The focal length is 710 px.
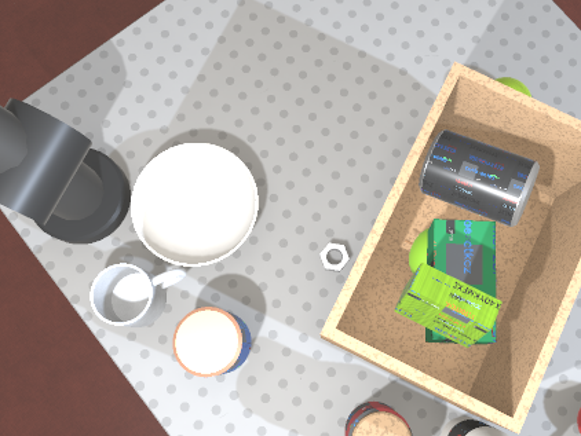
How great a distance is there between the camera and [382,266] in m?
0.881

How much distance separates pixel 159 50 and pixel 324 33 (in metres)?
0.220

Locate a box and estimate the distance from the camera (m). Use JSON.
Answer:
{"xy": [448, 306], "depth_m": 0.646}

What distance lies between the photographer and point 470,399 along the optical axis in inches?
25.15

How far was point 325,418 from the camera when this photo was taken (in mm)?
854

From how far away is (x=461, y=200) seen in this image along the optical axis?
0.730 metres

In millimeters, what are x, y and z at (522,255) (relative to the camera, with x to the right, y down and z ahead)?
(292, 47, 876)

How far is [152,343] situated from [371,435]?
0.300 meters

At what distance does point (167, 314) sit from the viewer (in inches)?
34.87

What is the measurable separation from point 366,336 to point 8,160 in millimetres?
446

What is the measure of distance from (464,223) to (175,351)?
335mm

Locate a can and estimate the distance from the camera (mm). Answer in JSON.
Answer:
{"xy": [478, 178], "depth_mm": 711}

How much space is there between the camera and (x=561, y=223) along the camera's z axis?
0.793 meters

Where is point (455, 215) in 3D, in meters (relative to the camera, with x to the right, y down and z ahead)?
(0.209, -0.003, 0.889)

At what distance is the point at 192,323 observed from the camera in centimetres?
77.2

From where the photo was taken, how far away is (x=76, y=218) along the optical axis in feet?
2.831
